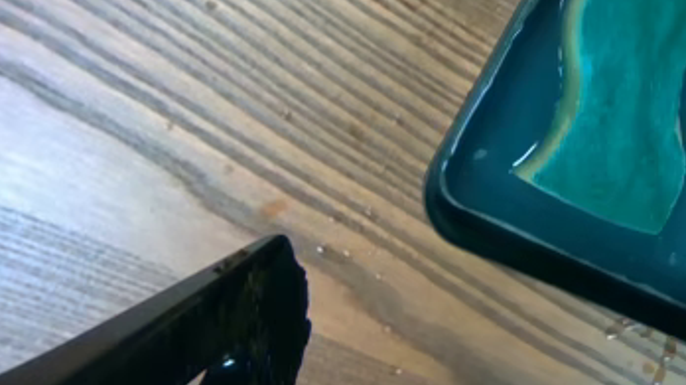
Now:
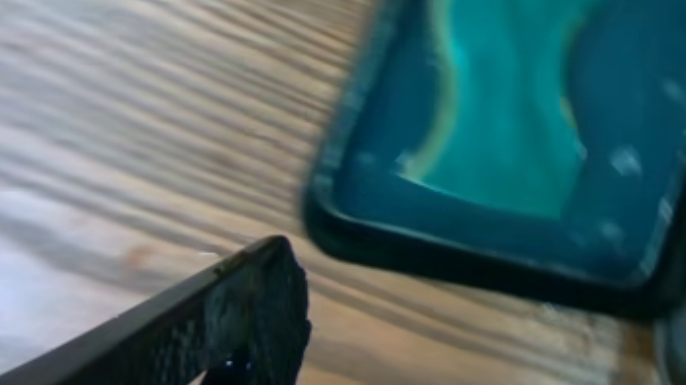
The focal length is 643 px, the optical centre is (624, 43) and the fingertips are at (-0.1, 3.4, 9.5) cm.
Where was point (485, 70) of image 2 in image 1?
[608, 81]
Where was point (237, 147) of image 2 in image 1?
[371, 123]
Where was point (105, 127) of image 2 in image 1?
[263, 86]
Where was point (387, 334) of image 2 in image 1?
[476, 324]
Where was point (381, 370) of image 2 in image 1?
[466, 358]
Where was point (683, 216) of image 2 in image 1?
out of view
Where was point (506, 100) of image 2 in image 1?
[624, 114]
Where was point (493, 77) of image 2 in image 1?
[615, 90]
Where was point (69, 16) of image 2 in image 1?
out of view
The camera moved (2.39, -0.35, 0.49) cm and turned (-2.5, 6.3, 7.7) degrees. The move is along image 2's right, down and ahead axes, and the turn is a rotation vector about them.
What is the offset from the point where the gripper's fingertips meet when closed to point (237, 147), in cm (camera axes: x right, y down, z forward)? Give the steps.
In image 1: (371, 123)
Lens distortion: small
Without the rotation = (371, 123) rotated by (2.5, -6.3, -7.7) degrees = (299, 137)
Parallax in x = 299 − 237 = 62 px
Pixels from centre = 299 − 624 = -325 px
Depth = (focal length × move right − pixels from centre × move ahead) / parallax = (643 × 2.39 − (-325) × 0.49) / 62 = (1536.77 − (-159.25)) / 62 = 1696.02 / 62 = 27.4 cm
Right of the camera ≈ -16.7 cm
Down from the camera ≈ 4.5 cm
Offset = (right, down, depth) − fingertips = (-16.7, 4.5, 27.4) − (-0.1, 3.4, 9.5) = (-16.6, 1.1, 17.9) cm
If I closed now, would that point be between the fingertips? no
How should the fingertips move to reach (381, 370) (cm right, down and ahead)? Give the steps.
In image 1: (466, 358)
Lens distortion: small
Without the rotation = (466, 358) rotated by (2.5, -6.3, -7.7) degrees = (436, 356)
Parallax in x = 436 − 381 = 55 px
Pixels from centre = 436 − 624 = -188 px
Depth = (focal length × move right − pixels from centre × move ahead) / parallax = (643 × 2.39 − (-188) × 0.49) / 55 = (1536.77 − (-92.12)) / 55 = 1628.89 / 55 = 29.6 cm
Right of the camera ≈ -11.3 cm
Down from the camera ≈ 15.2 cm
Offset = (right, down, depth) − fingertips = (-11.3, 15.2, 29.6) − (-0.1, 3.4, 9.5) = (-11.2, 11.8, 20.1) cm
If I closed now, would that point be between the fingertips? no
